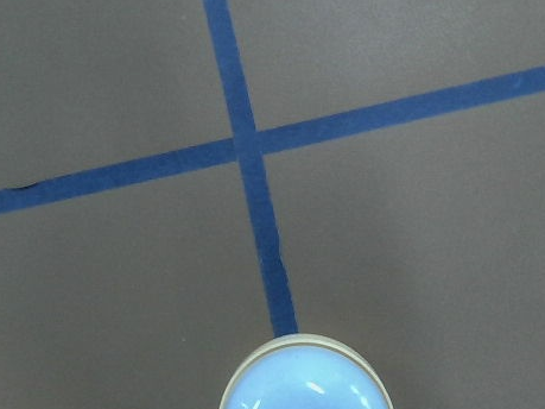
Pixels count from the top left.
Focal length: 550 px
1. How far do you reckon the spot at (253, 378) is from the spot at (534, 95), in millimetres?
The distance is about 152 millimeters.
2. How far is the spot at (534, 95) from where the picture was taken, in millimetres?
217 millimeters.
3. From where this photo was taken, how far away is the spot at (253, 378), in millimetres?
Approximately 183 millimeters.
